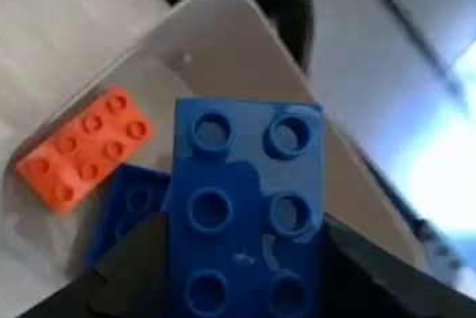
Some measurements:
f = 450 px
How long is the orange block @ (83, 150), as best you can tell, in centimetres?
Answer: 6.3 cm
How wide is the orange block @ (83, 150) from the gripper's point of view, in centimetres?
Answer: 3.1 cm
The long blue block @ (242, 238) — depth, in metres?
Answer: 0.090 m
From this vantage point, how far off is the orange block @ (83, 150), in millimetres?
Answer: 206 mm
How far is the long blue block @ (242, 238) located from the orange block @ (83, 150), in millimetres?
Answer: 131 mm
